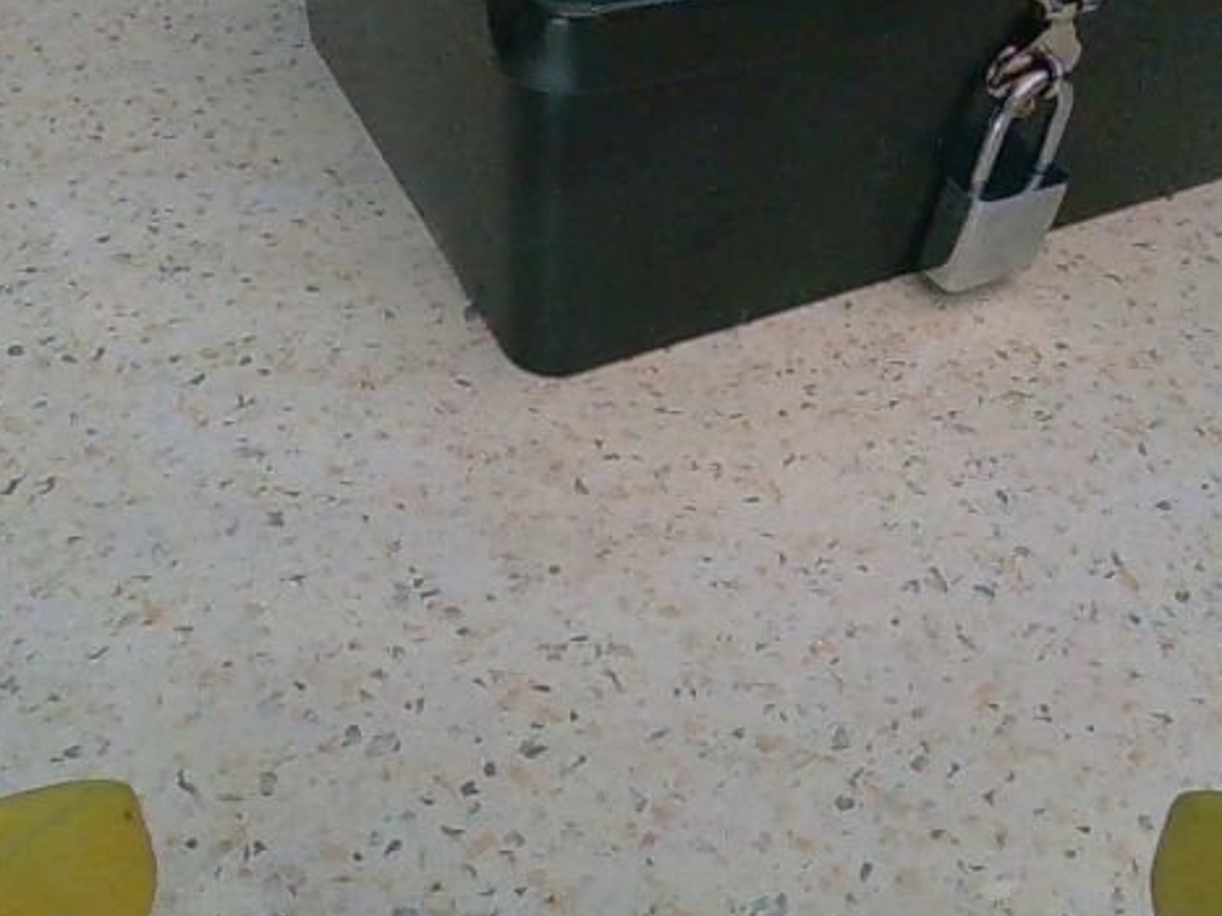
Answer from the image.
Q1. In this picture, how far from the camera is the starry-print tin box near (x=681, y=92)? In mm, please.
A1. 185 mm

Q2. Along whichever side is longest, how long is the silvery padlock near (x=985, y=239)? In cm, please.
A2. 5.4 cm

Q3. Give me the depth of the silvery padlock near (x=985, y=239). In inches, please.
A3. 9.5 in

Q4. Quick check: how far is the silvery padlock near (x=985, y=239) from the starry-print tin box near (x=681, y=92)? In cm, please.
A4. 9.6 cm

